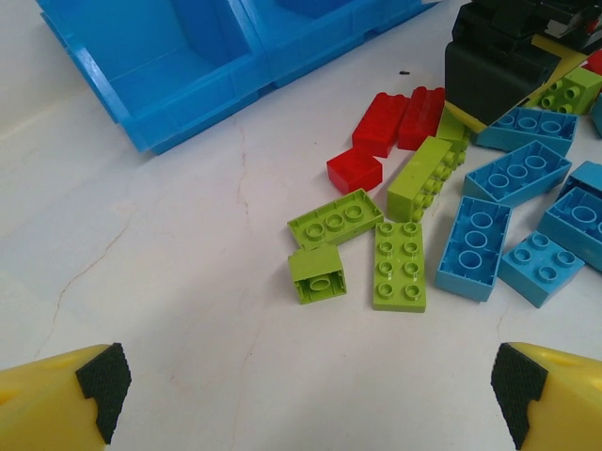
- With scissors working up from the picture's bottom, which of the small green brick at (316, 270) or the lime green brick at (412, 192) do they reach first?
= the small green brick
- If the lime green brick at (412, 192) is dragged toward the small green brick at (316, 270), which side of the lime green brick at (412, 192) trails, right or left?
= right
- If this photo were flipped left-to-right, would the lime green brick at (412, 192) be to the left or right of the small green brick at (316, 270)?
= left
